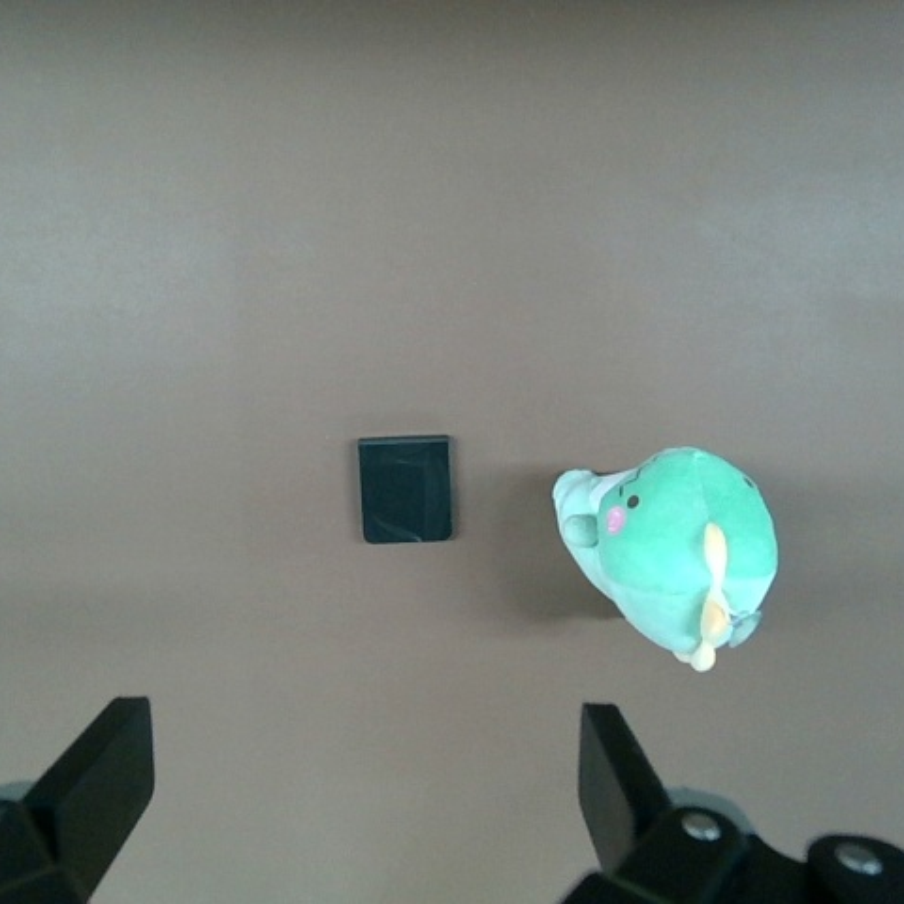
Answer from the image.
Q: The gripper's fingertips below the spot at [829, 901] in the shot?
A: No.
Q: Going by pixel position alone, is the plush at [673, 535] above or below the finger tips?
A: Above.
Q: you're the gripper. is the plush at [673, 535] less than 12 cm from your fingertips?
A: No.
